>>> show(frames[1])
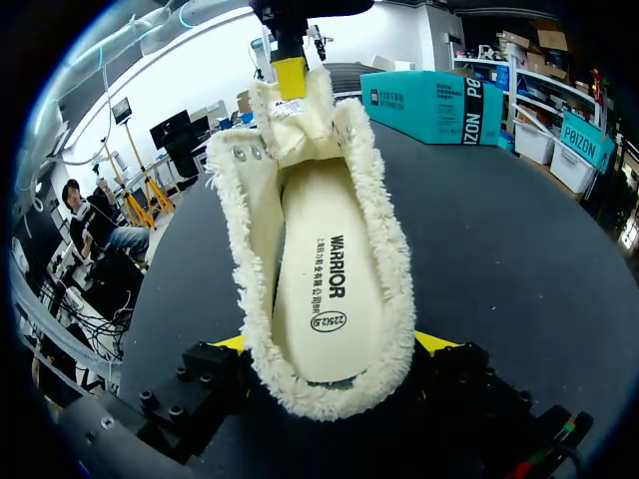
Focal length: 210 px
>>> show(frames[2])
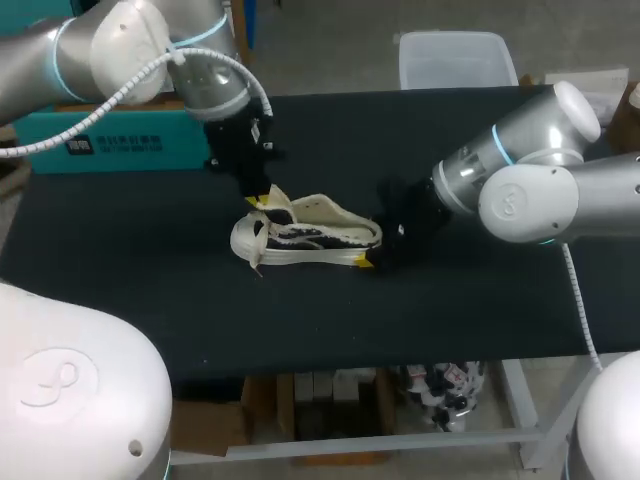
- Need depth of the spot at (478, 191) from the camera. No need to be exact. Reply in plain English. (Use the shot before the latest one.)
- The estimated depth of the spot at (478, 191) from the camera is 20 centimeters.
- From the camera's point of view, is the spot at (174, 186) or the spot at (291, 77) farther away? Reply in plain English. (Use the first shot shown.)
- Of the two, the spot at (291, 77) and the spot at (174, 186), the farther is the spot at (174, 186).
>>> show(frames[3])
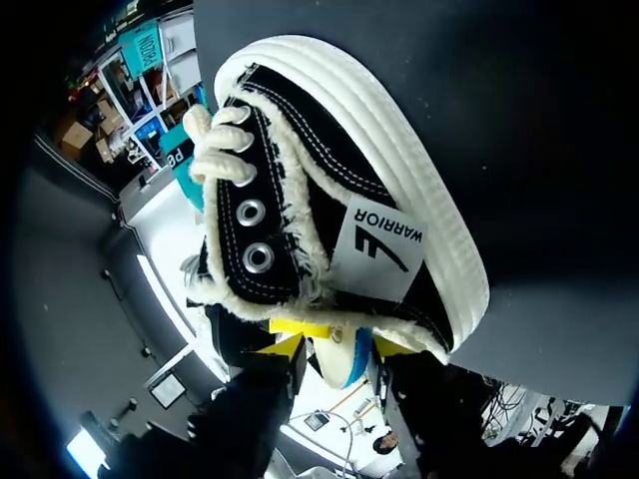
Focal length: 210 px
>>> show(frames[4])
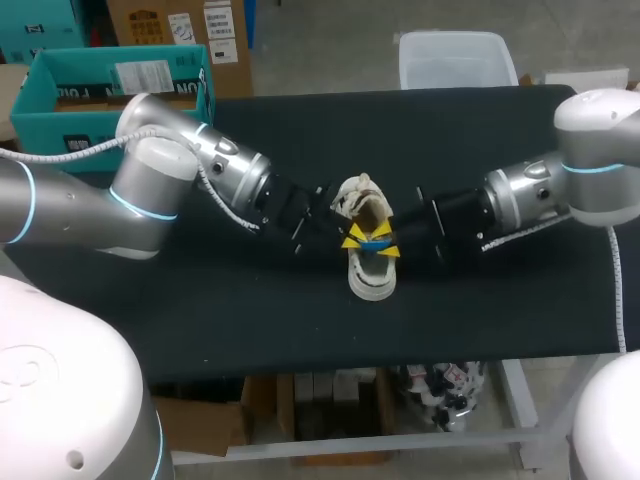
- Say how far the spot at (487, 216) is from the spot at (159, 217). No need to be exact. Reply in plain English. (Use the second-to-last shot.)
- From the spot at (487, 216) to the spot at (159, 217) it is 343 centimeters.
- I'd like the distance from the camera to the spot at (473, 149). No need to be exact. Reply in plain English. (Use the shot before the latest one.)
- Seen from the camera, the spot at (473, 149) lies at a depth of 6 centimeters.
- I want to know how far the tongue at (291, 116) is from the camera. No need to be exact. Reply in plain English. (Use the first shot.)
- The tongue at (291, 116) has a depth from the camera of 13 centimeters.
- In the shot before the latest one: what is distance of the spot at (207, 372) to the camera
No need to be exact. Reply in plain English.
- The spot at (207, 372) lies at roughly 221 centimeters from the camera.
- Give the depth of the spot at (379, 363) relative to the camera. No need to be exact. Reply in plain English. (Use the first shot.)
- The camera's distance to the spot at (379, 363) comes out to 6 centimeters.
